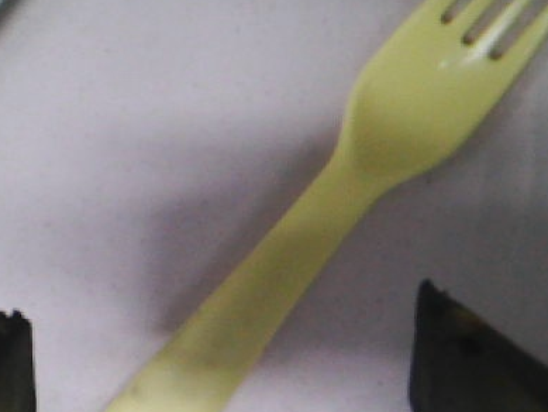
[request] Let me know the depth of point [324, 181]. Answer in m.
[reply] 0.147
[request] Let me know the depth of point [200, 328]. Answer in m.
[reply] 0.152
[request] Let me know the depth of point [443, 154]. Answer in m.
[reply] 0.145
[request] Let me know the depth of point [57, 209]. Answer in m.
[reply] 0.158
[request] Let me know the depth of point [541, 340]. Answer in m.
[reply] 0.155
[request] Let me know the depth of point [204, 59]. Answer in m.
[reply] 0.150
